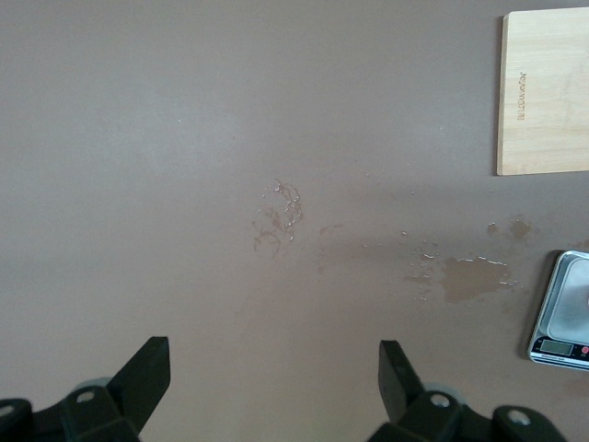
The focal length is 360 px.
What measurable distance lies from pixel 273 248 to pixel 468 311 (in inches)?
14.06

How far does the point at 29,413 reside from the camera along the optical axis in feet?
0.339

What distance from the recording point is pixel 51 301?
1.981ft

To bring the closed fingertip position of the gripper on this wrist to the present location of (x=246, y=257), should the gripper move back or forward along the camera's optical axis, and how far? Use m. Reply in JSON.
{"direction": "forward", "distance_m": 0.432}

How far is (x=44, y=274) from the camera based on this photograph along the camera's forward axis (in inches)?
23.45

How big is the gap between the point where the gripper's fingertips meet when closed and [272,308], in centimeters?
45.6

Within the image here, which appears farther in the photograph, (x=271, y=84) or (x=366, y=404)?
(x=366, y=404)

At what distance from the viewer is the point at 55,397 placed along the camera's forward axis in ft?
2.080

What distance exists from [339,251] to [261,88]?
0.288 meters

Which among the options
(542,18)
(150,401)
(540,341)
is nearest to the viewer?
(150,401)

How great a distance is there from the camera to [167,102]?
55.2 cm

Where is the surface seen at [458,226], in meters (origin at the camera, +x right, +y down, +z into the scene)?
(0.269, 0.003, 0.592)

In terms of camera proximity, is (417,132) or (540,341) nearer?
(417,132)

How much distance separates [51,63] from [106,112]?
0.105m

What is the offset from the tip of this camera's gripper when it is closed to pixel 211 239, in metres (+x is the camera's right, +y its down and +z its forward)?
(-0.132, -0.038, 0.426)

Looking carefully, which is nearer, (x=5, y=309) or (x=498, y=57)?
(x=498, y=57)

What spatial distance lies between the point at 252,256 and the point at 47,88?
0.410 meters

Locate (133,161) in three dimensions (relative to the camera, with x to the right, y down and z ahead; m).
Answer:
(-0.261, -0.101, 0.566)

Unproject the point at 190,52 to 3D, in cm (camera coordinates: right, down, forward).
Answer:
(-16.2, -26.3, 54.0)

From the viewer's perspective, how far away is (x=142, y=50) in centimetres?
53.8

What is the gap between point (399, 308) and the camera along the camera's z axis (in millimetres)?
615

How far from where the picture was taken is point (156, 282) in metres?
0.601

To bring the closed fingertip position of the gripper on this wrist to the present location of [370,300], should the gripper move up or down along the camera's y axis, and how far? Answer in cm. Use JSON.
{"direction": "down", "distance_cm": 6.8}

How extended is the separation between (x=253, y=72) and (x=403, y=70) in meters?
0.232

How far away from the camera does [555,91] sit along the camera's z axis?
549 mm

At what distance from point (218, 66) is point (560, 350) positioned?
73.6 cm

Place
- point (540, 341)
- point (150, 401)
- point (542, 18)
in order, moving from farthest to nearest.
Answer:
point (540, 341) → point (542, 18) → point (150, 401)
